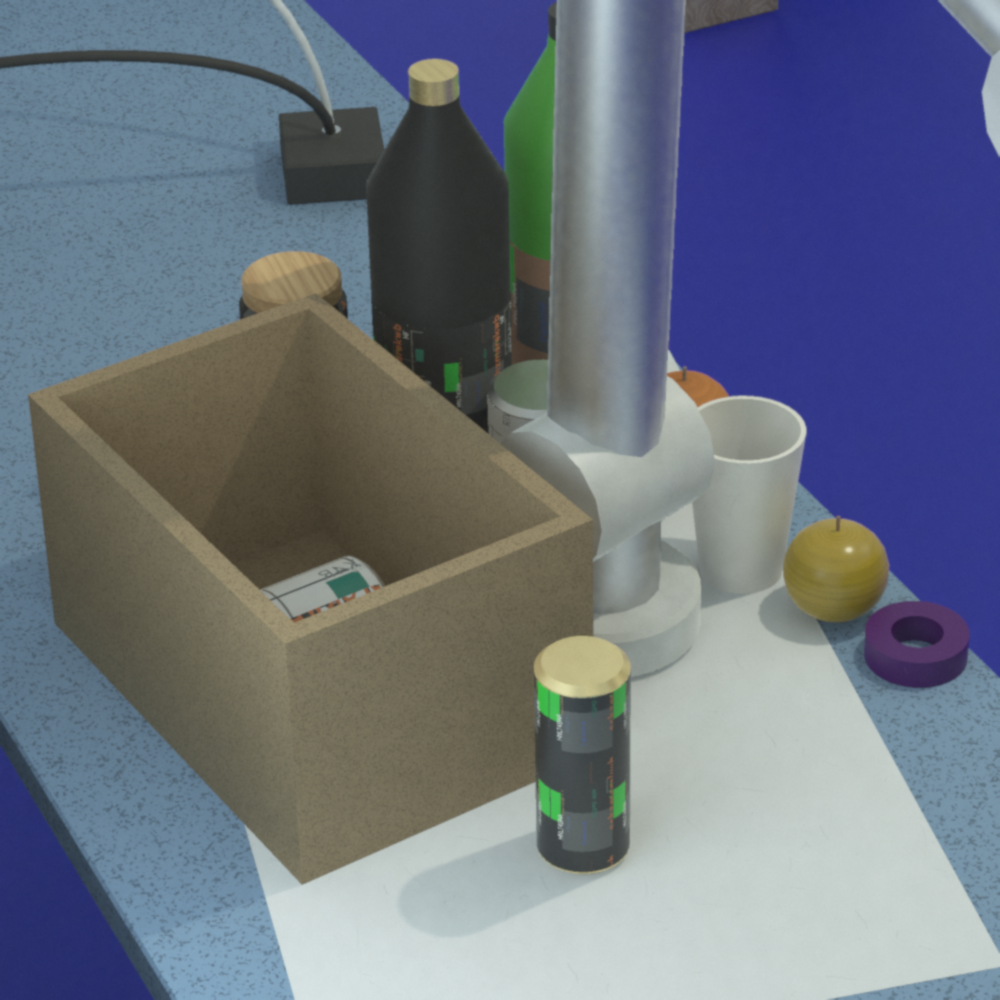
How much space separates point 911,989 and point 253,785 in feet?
1.266

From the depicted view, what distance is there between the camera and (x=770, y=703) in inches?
79.70

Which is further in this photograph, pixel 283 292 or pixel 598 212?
pixel 283 292

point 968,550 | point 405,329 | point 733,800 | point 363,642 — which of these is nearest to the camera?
point 363,642

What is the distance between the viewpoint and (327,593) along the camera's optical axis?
6.551 feet

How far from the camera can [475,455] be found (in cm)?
195.6

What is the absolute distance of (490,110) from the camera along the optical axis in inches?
159.64

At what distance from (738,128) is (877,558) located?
6.569 ft

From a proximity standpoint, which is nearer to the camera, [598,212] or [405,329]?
[598,212]

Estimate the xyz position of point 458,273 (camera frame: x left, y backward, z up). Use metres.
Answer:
(0.025, -2.067, 0.139)

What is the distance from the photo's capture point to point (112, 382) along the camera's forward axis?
202.2cm

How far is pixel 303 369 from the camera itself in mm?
2103

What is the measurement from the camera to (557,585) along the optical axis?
1.899m

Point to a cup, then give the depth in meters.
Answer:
(748, 492), 2.061 meters

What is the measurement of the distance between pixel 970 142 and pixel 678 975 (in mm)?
2288

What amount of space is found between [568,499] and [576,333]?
10.6 cm

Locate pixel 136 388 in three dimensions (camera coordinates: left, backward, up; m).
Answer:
(0.219, -2.035, 0.067)

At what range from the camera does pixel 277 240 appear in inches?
97.98
